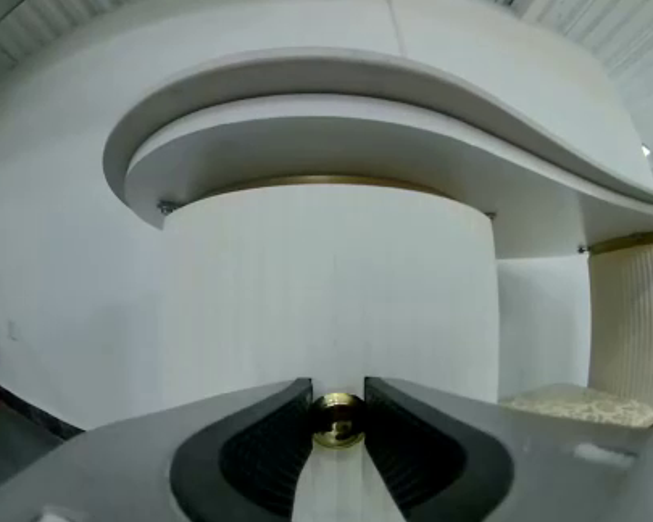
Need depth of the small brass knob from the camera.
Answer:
4 inches.
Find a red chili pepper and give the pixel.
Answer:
Red chili pepper not visible.
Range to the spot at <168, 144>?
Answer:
5 inches.
